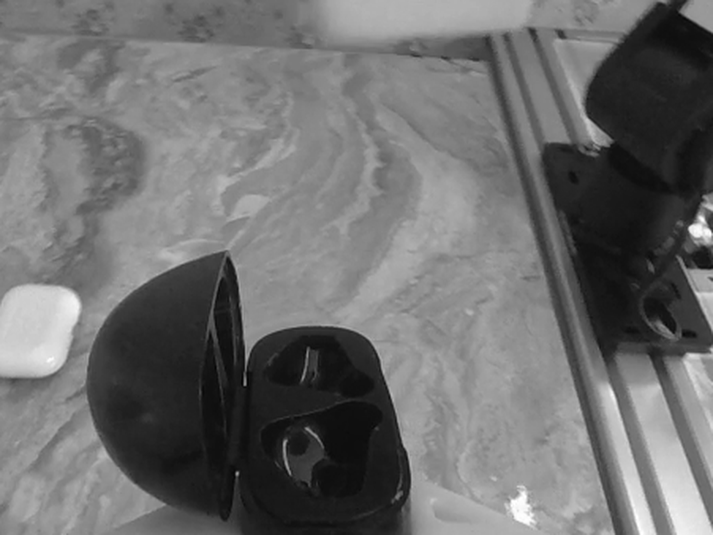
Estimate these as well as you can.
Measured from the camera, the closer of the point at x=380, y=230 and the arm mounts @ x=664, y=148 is the arm mounts @ x=664, y=148.
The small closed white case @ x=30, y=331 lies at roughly thirteen inches from the camera.
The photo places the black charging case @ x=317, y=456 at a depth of three inches.
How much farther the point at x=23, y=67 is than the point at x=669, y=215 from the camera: six inches.
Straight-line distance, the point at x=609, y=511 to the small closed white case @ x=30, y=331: twelve inches.
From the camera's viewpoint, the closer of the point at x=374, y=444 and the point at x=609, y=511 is the point at x=374, y=444.
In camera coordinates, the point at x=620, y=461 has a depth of thirteen inches.
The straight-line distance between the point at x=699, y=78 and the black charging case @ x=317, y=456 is thirteen inches.
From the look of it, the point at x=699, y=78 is thirteen inches from the camera.
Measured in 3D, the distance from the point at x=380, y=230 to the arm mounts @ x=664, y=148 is seven inches.
